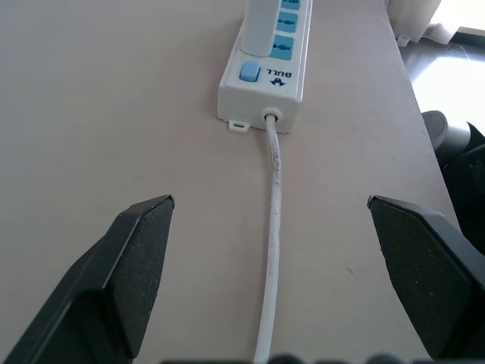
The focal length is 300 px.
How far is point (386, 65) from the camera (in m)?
0.299
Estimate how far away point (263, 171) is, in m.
0.205
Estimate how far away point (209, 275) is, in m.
0.161
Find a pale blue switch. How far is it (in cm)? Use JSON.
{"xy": [251, 68], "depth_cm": 20.7}
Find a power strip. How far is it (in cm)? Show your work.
Pixel: (258, 86)
Opposite edges: (228, 61), (304, 69)
Span in pixels = √((304 − 228)² + (69 − 61)²) = 76 px
True span ≈ 5.6 cm
Distance from the camera = focal length × true span ÷ span in pixels = 300 × 5.6 ÷ 76 = 22.1 cm
